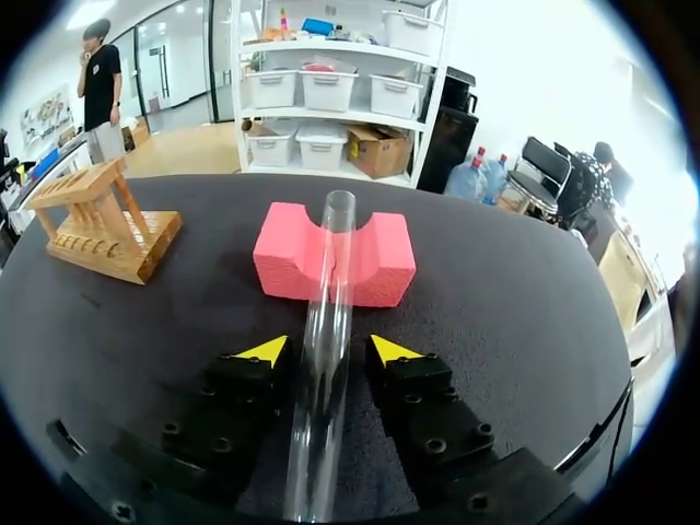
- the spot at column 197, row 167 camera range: 1776 millimetres
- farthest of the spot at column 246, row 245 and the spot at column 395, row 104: The spot at column 395, row 104
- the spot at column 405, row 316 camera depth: 132 millimetres
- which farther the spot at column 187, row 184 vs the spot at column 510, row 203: The spot at column 510, row 203
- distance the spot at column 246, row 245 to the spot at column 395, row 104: 1289 millimetres
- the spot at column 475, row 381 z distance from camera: 103 millimetres
